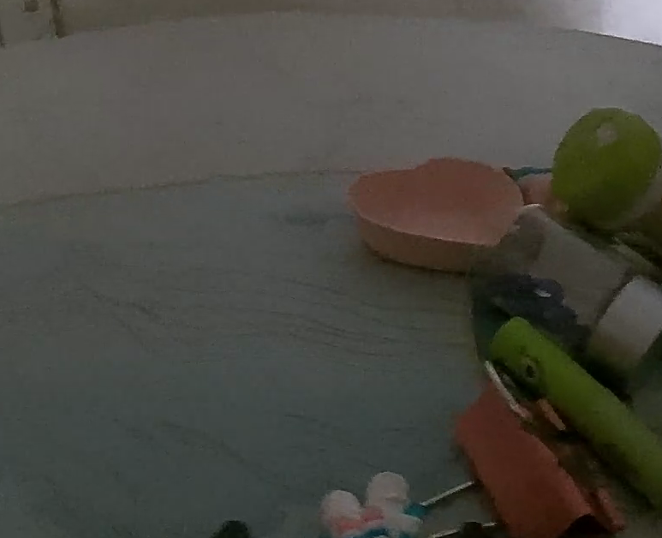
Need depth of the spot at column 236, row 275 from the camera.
Its depth is about 25.4 cm.

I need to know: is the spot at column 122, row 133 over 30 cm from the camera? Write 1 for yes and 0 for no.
1

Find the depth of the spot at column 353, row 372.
21.4 cm from the camera.

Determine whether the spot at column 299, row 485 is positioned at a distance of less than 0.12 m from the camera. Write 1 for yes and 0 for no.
0

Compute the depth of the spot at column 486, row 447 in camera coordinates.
Its depth is about 17.6 cm.

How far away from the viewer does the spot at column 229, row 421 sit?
The spot at column 229, row 421 sits about 19.6 cm away.

